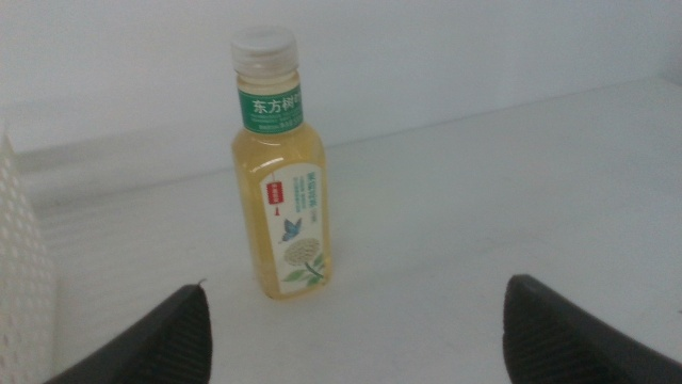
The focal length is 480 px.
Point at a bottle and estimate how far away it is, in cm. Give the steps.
Position in the image: (278, 149)
Edge pixels: (236, 169), (324, 152)
Apparent size = √((324 − 236)² + (169 − 152)²) = 90 px
True size ≈ 6.2 cm
Distance = focal length × true size ÷ apparent size = 480 × 6.2 ÷ 90 = 33.1 cm
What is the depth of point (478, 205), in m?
0.482
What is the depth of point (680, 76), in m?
0.697
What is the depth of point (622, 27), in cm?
64.2
